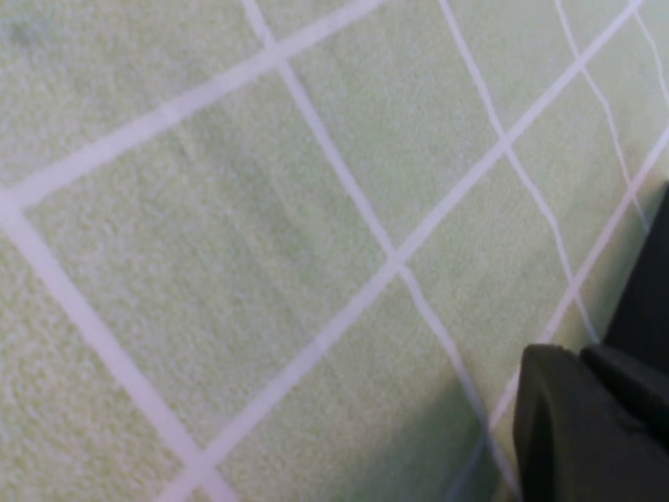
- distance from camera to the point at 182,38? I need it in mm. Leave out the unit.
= 88
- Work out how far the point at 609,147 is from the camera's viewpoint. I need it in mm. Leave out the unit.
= 169
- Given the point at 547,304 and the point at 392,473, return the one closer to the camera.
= point at 392,473
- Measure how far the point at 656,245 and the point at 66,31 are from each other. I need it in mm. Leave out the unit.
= 157
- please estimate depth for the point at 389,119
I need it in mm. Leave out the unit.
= 114
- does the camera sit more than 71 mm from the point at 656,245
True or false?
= true
